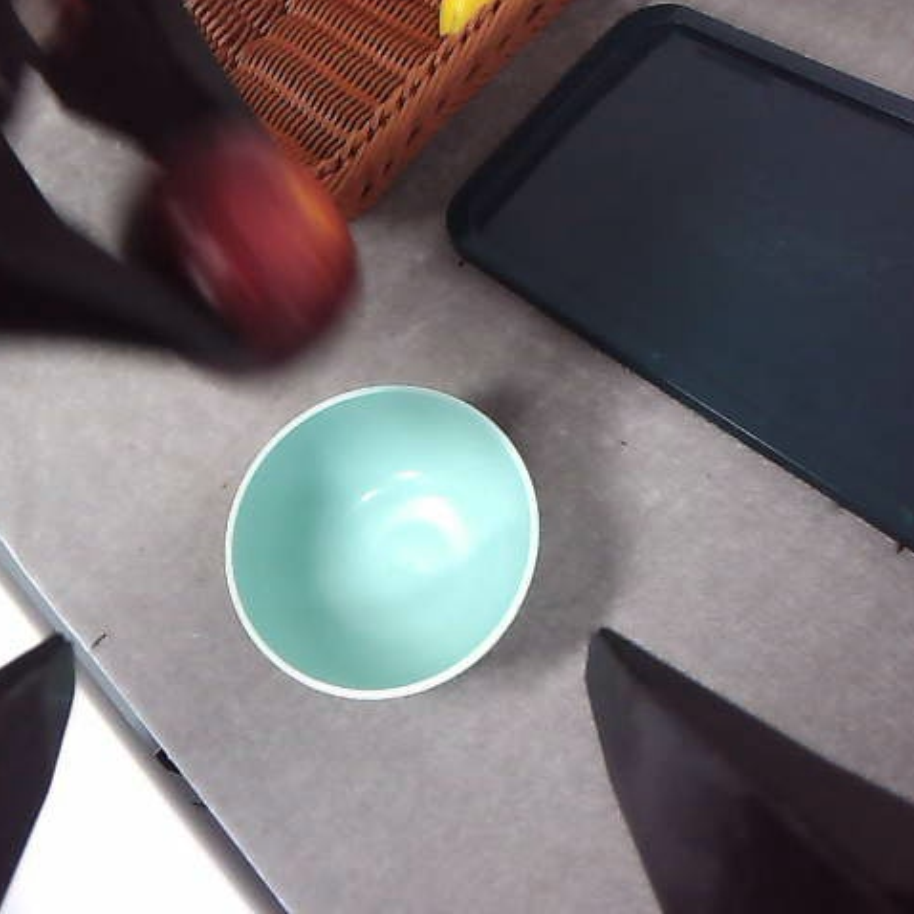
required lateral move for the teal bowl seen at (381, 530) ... right
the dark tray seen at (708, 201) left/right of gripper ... right
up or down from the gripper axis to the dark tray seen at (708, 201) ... up
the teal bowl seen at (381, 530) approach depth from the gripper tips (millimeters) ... 234
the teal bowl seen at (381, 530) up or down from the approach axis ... down
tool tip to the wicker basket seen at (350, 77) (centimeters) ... 41.8
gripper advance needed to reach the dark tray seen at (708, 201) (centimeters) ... 29.2
